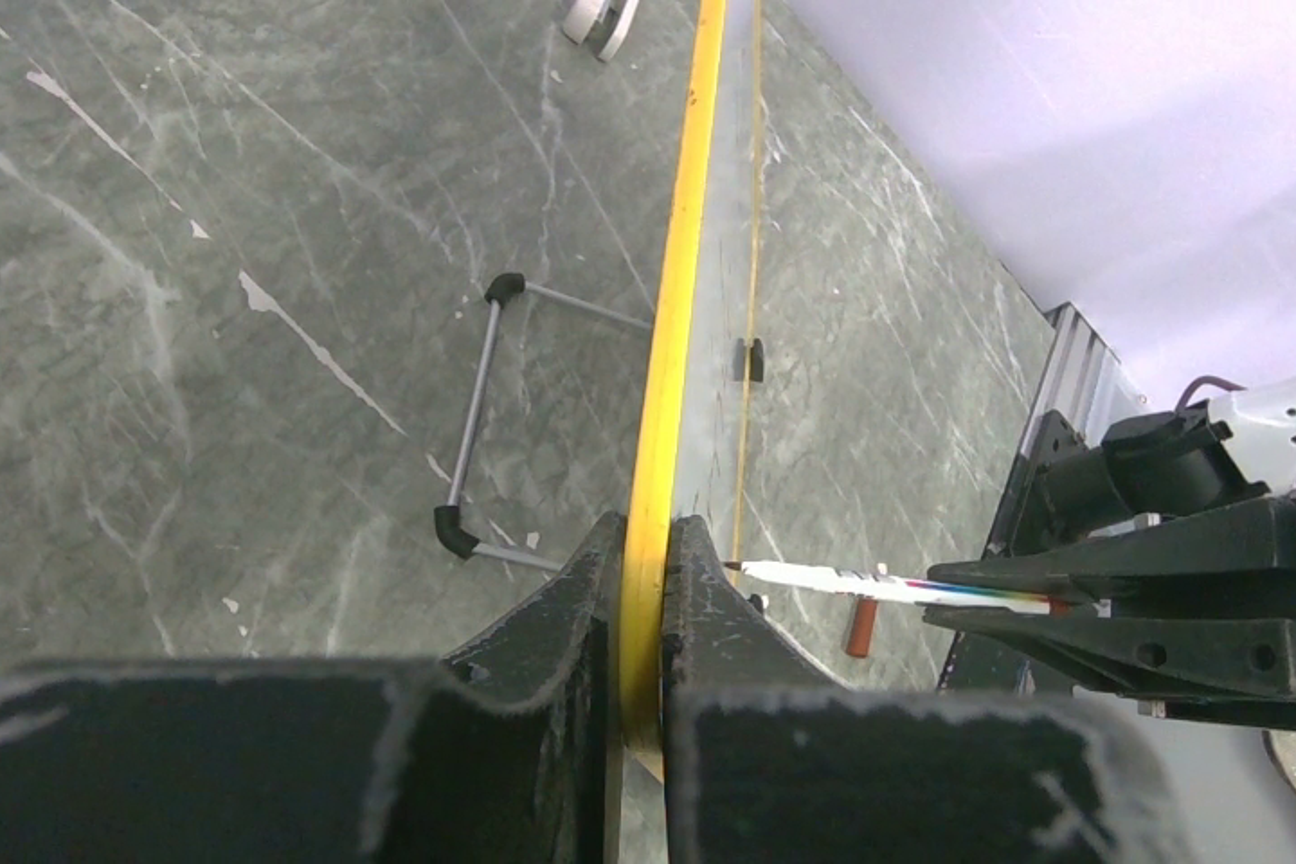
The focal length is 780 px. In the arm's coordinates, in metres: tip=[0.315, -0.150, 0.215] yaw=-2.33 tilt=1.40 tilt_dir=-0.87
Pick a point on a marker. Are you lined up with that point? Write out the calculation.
Marker: at (895, 589)
Spot straight below the gripper: (376, 685)
Offset right in the picture ≈ 0.160 m
Offset up in the picture ≈ 0.035 m
Picture right, in the arm's axes = (cos(yaw), sin(yaw)) = (cos(-2.33), sin(-2.33)) = (-0.688, -0.725)
Picture up, in the arm's axes = (-sin(yaw), cos(yaw)) = (0.725, -0.688)
Move = offset right × picture right + offset up × picture up = 0.160 × (-0.688, -0.725) + 0.035 × (0.725, -0.688) = (-0.085, -0.140) m
Goal = tip + move = (0.315, -0.150) + (-0.085, -0.140) = (0.230, -0.290) m
Length of the move = √((-0.085)² + (-0.140)²) = 0.164 m
Lined up (within 0.02 m)? 0.164 ≥ 0.02, so no
